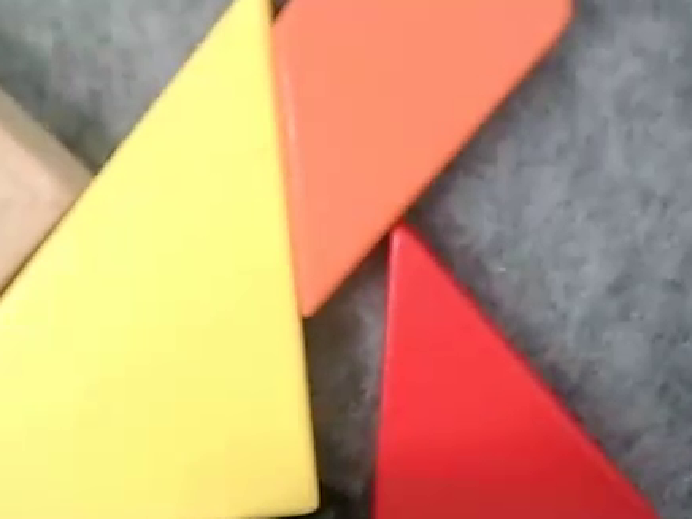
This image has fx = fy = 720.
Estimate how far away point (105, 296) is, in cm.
9.4
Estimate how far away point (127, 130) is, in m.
0.095
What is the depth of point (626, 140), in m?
0.092
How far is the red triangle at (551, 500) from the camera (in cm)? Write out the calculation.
Actual size: about 4.3 cm
Edges: (374, 488), (651, 508)
Apparent size = sqrt((651 - 374)^2 + (508 - 488)^2) = 278 px
Distance = focal length * actual size / apparent size = 720 * 4.3 / 278 = 11.1 cm
